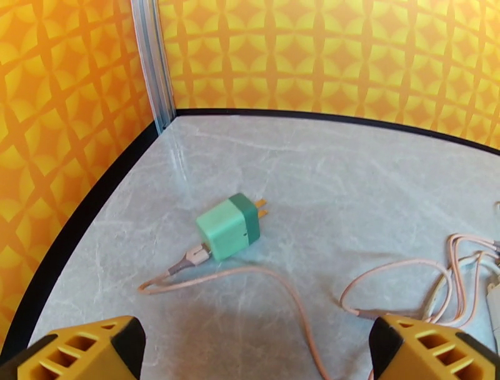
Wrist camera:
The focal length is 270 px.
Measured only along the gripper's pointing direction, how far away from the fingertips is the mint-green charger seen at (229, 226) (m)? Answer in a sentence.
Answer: The forward offset of the mint-green charger seen at (229, 226) from the gripper's fingertips along the gripper's pointing direction is 0.107 m.
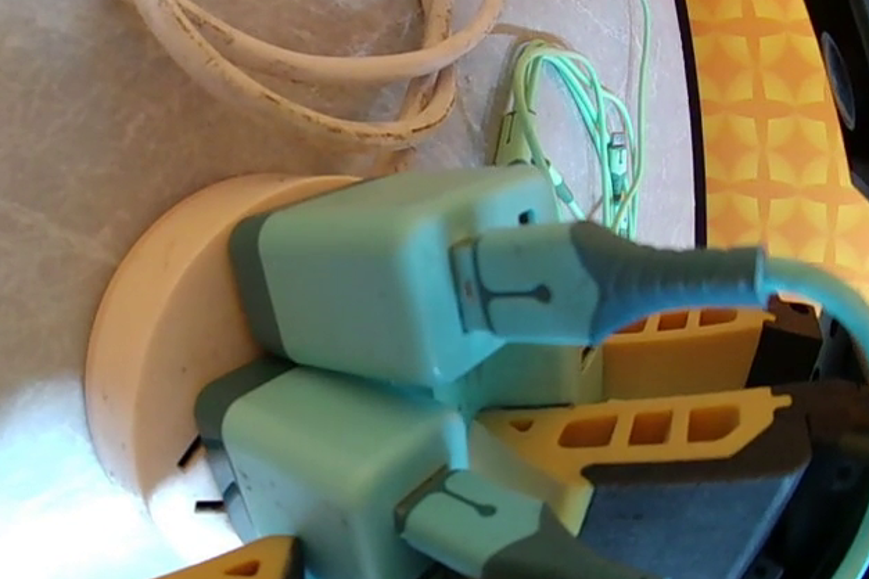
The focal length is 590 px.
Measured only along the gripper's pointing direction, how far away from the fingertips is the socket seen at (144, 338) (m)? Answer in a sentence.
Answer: The forward offset of the socket seen at (144, 338) from the gripper's fingertips along the gripper's pointing direction is 0.023 m.
